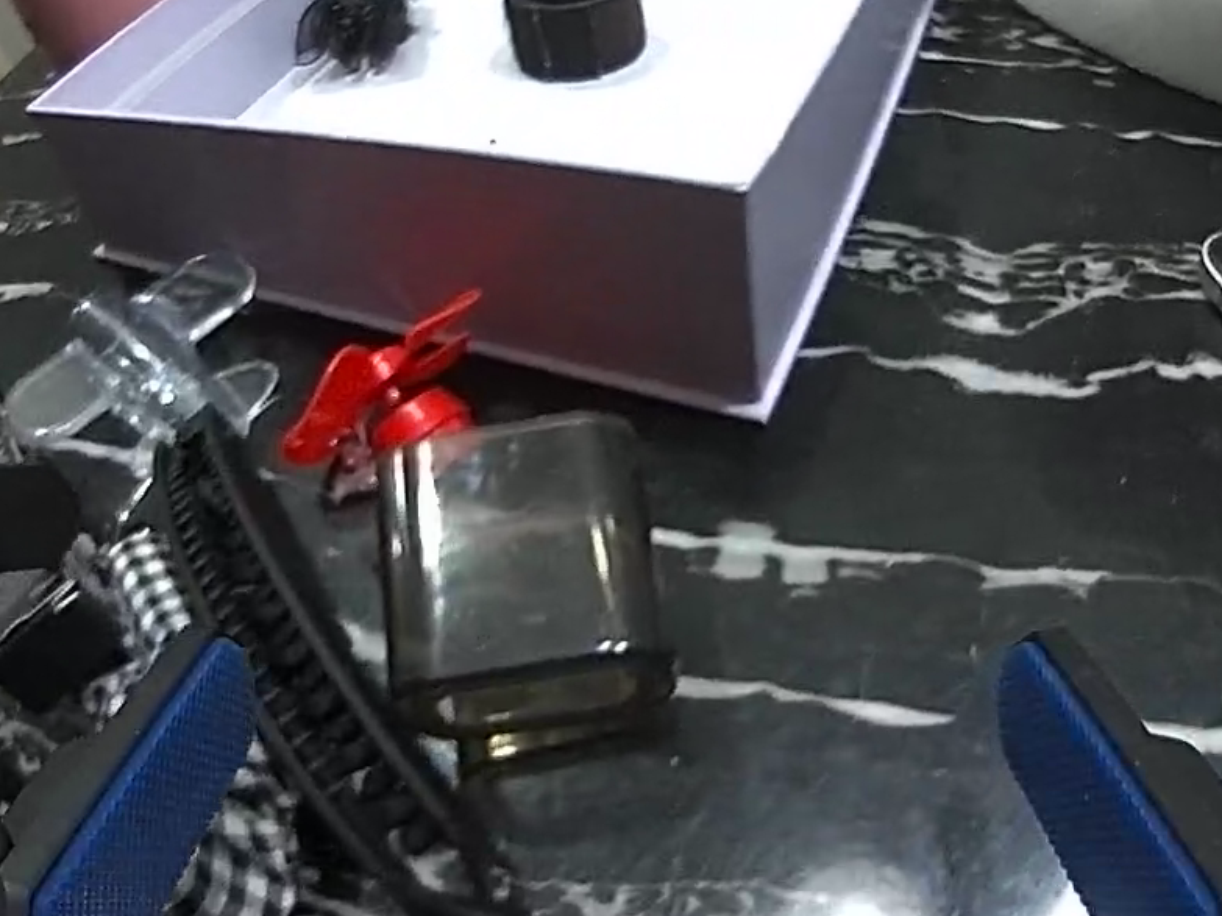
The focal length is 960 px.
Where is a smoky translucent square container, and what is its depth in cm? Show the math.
Pixel: (511, 536)
Endpoints: (385, 609), (653, 566)
Apparent span = √((653 - 385)² + (609 - 566)²) = 271 px
Physical span ≈ 4.2 cm
Depth = focal length · physical span / apparent span = 960 · 4.2 / 271 = 14.9 cm
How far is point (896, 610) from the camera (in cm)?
16.4
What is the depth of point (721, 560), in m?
0.176
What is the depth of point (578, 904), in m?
0.135
